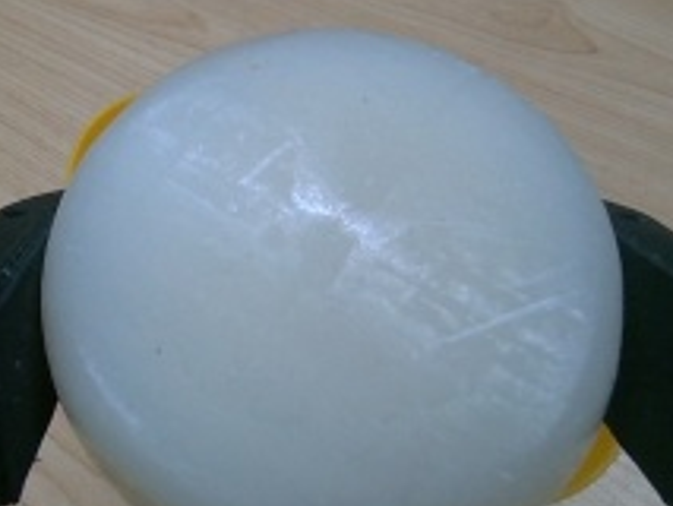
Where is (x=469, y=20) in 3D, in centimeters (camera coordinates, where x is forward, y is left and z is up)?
(25.3, -4.8, 8.5)

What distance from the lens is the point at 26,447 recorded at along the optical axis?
7.5 centimetres

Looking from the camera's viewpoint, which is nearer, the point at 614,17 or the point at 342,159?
the point at 342,159

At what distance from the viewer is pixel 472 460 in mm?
68

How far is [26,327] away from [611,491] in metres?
0.152

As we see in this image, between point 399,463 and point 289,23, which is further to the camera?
point 289,23

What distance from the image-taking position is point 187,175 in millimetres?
72

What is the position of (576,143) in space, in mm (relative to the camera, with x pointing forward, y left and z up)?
(228, -76, 35)

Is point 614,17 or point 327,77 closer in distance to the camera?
point 327,77

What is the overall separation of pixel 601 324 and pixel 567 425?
1.1cm

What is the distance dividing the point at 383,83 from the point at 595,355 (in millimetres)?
36

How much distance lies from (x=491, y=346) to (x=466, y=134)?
0.023 m

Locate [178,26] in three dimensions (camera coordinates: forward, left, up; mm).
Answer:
(248, 59, 85)

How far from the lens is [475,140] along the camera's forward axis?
0.077m

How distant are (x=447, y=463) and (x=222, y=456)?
0.021m

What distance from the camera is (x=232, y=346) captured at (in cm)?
6.8

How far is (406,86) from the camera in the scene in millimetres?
78

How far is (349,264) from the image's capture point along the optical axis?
7.0cm

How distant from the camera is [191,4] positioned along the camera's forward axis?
253 millimetres

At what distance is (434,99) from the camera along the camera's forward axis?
0.256ft
